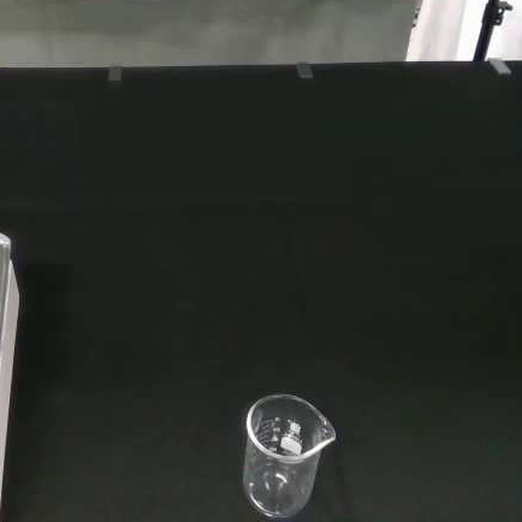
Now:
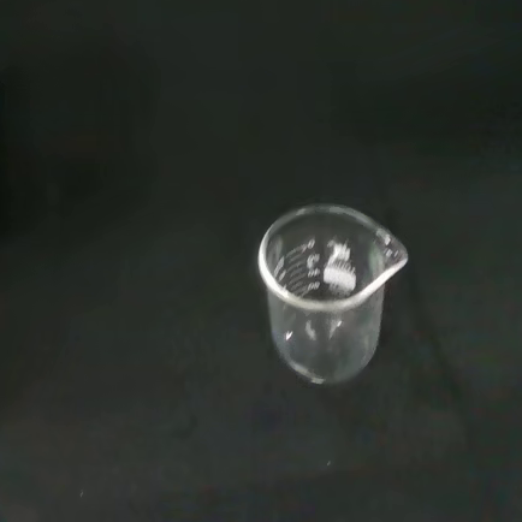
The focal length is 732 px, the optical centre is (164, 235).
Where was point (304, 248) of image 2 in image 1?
[272, 421]
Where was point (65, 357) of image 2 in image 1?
[97, 474]
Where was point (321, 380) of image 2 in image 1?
[271, 514]
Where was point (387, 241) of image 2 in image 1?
[325, 423]
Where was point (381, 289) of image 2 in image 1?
[318, 454]
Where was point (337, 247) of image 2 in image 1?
[292, 424]
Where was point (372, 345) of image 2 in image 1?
[306, 495]
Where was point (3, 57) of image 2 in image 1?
[64, 250]
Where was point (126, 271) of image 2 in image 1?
[144, 420]
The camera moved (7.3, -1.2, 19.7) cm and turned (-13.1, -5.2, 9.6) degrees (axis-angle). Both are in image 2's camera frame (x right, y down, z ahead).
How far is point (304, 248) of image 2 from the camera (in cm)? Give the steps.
Same point in image 1: (272, 421)
Lens distortion: small
Corrected for the turn = (272, 421) rotated by (13.1, 5.2, -9.6) degrees = (352, 227)
Shift in x = 352 - 304 = 48 px
Pixels from centre = 352 - 164 = 188 px
Depth = (focal length * move right - pixels from centre * move ahead) / shift = (732 * 7.3 - 188 * 19.7) / 48 = (5343.6 - 3703.6) / 48 = 1640 / 48 = 34.2 cm
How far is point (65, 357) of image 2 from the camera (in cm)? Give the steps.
Same point in image 1: (97, 474)
Lens distortion: small
Corrected for the turn = (97, 474) rotated by (13.1, 5.2, -9.6) degrees = (190, 301)
Shift in x = 190 - 65 = 125 px
Pixels from centre = 190 - 164 = 26 px
Depth = (focal length * move right - pixels from centre * move ahead) / shift = (732 * 7.3 - 26 * 19.7) / 125 = (5343.6 - 512.2) / 125 = 4831.4 / 125 = 38.7 cm
